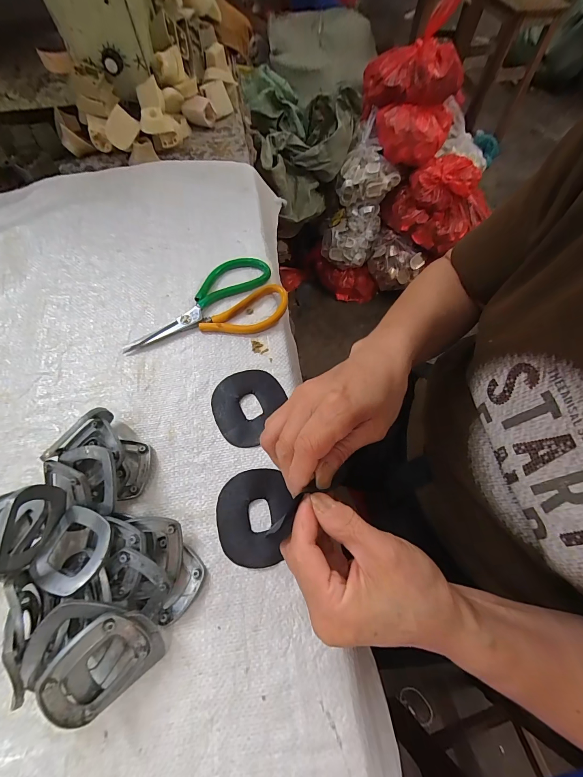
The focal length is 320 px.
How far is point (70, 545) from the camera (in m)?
0.24
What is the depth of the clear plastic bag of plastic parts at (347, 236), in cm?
114.8
